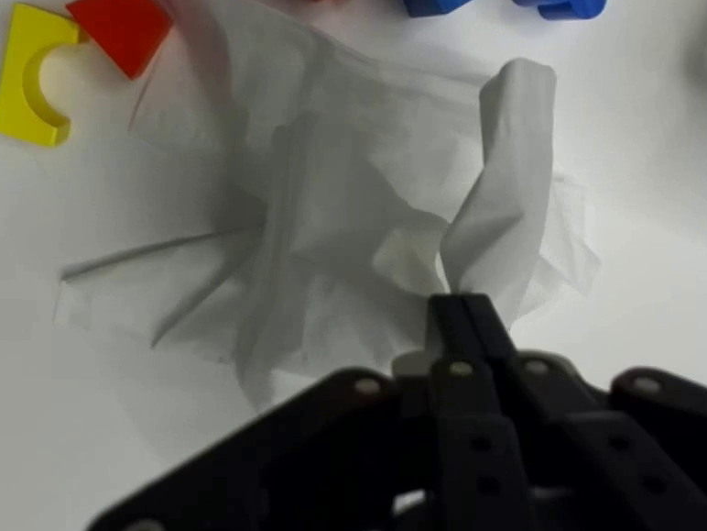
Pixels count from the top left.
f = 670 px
Question: Checking: how far is pixel (x=505, y=446) from pixel (x=71, y=319)? Give it in cm. Just the number.
Answer: 34.2

Question: depth of pixel (x=505, y=446)
Give it in cm. Just the number.
Answer: 9.8

Question: So how far is pixel (x=137, y=379) from pixel (x=418, y=512)? Give it in cm. Just the number.
Answer: 34.2

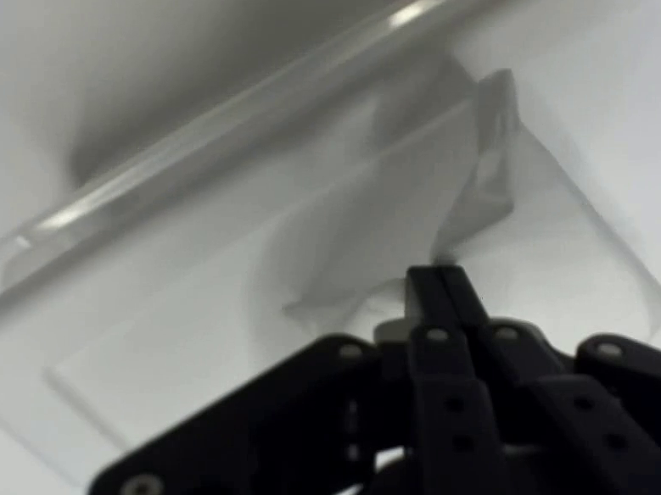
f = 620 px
Question: Checking: how far is pixel (x=635, y=52) from pixel (x=159, y=319)? Give it in cm. Just the number.
Answer: 18.4

Question: depth of pixel (x=223, y=98)
Give it in cm. Just the number.
Answer: 29.7

Question: So how far is pixel (x=137, y=125) from pixel (x=543, y=25)? Give it in cm. Just the number.
Answer: 18.6

